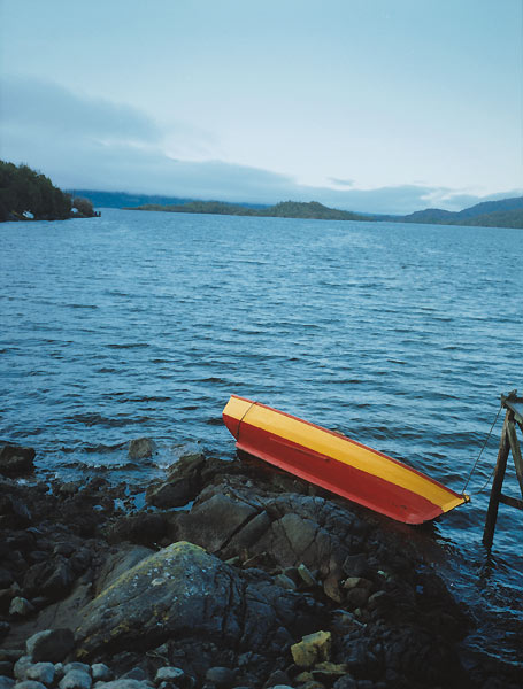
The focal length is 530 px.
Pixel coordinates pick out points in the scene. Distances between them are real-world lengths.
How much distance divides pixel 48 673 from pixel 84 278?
38948 millimetres

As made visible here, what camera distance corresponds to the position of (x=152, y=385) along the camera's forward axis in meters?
18.8

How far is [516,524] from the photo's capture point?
12.1m

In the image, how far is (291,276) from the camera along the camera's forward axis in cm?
5281

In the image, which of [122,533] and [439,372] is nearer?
[122,533]

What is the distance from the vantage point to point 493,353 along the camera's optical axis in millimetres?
25609

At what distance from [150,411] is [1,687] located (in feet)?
36.7

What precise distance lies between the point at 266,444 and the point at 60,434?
582 centimetres

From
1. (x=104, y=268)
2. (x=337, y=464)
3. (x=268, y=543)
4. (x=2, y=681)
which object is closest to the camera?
(x=2, y=681)

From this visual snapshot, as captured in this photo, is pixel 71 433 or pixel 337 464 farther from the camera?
pixel 71 433

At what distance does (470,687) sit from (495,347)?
2212 centimetres

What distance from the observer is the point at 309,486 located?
12.1 meters

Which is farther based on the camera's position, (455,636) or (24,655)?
(455,636)

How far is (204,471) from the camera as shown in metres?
12.1

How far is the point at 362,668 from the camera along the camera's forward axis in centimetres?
668

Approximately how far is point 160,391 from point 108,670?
12622 millimetres

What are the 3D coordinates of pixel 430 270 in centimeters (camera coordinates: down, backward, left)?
(-867, -6191, -1977)

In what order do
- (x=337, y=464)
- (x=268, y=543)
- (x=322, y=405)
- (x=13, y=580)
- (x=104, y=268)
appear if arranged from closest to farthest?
(x=13, y=580) → (x=268, y=543) → (x=337, y=464) → (x=322, y=405) → (x=104, y=268)

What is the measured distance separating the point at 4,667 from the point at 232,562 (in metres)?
3.84

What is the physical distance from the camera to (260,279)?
49.0 meters

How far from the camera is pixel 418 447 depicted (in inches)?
599

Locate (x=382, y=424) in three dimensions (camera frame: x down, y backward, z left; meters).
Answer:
(2.50, -16.56, -3.78)

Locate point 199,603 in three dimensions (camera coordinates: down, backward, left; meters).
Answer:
(3.35, -6.84, 0.80)
